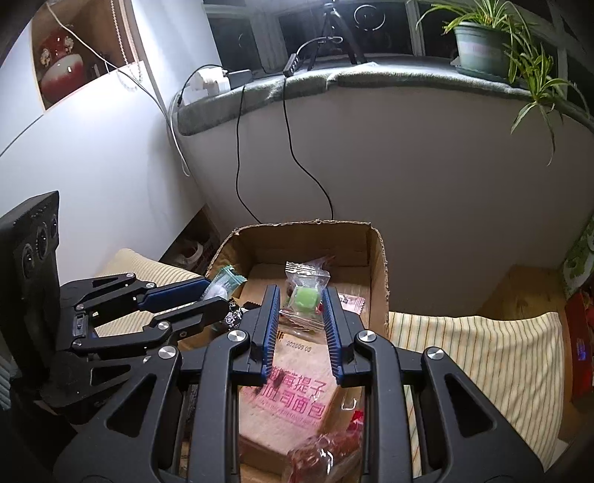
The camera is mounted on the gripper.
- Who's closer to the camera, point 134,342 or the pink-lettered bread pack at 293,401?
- Point 134,342.
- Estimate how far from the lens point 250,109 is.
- 42.0 cm.
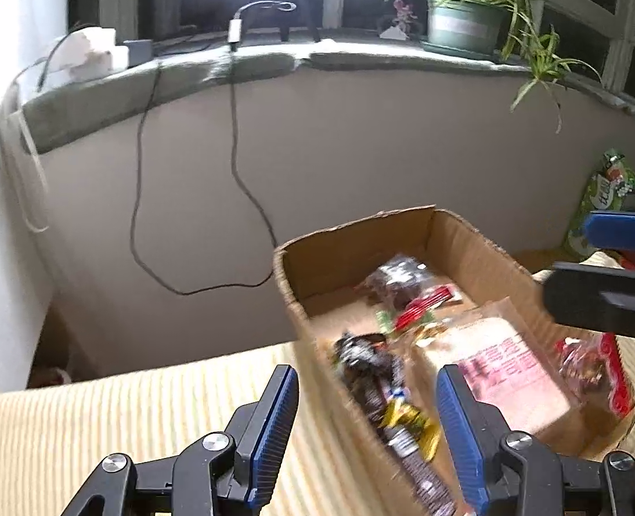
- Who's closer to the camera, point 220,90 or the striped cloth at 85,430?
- The striped cloth at 85,430.
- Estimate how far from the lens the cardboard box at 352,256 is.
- 32.1 cm.
